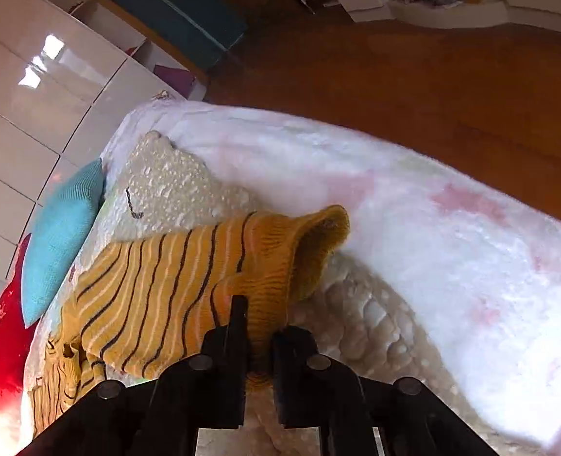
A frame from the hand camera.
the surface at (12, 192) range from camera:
156.0 centimeters
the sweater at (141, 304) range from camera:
26.1 centimeters
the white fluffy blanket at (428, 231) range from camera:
14.5 centimeters
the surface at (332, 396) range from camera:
6.8 centimeters
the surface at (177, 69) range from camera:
235.7 centimeters
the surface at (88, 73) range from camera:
155.4 centimeters
